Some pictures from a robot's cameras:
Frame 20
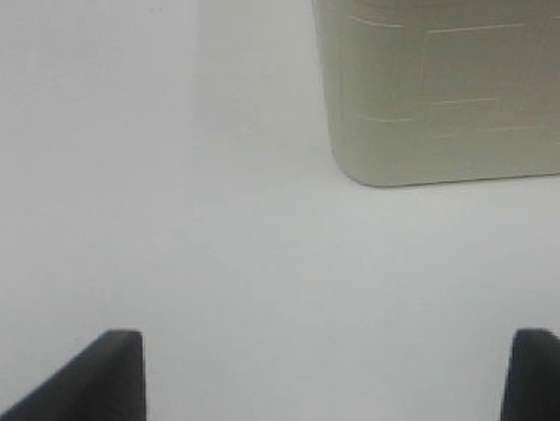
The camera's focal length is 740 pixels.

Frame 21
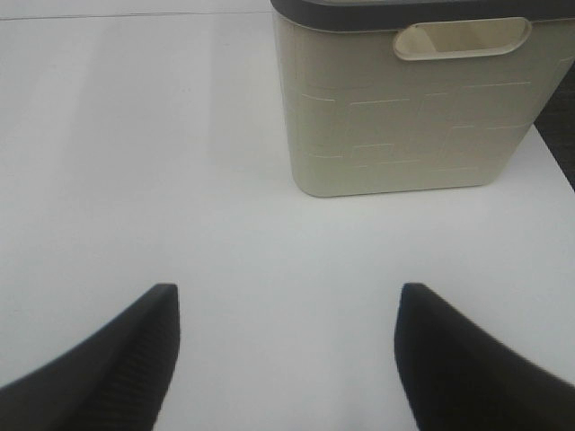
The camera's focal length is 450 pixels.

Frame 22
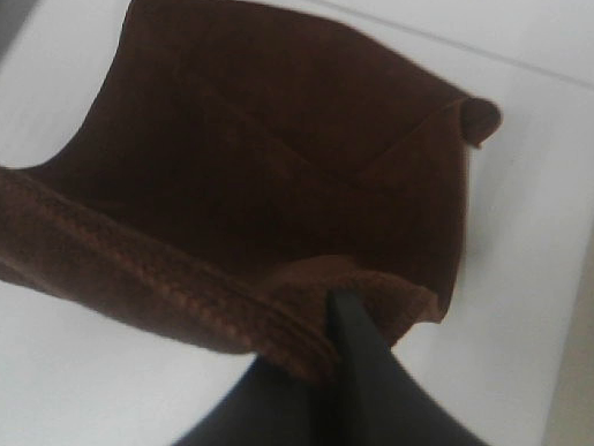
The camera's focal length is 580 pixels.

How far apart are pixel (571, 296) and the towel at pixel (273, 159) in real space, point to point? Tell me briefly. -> Around 0.251 meters.
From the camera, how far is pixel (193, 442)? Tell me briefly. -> Maybe 0.070 meters.
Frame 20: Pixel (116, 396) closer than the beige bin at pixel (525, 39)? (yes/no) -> yes
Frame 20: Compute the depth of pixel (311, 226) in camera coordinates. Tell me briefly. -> Roughly 0.448 meters from the viewpoint.
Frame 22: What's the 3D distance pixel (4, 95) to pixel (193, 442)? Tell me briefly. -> Around 0.520 meters, point to point.
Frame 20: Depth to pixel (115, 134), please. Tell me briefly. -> It's roughly 0.500 meters from the lens.
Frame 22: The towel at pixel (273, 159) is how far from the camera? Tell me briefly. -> Close to 0.441 meters.
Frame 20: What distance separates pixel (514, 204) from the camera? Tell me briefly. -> I'd estimate 0.452 meters.
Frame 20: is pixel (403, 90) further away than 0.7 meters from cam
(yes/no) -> no
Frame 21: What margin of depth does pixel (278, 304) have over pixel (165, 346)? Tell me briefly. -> That's about 0.282 meters.
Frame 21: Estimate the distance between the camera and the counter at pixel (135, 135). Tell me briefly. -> Looks like 0.525 meters.
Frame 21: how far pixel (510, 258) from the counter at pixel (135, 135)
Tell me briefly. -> Just about 0.418 meters.
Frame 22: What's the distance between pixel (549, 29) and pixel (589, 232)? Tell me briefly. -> About 0.184 meters apart.
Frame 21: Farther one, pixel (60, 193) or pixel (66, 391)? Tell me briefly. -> Pixel (60, 193) is deeper.
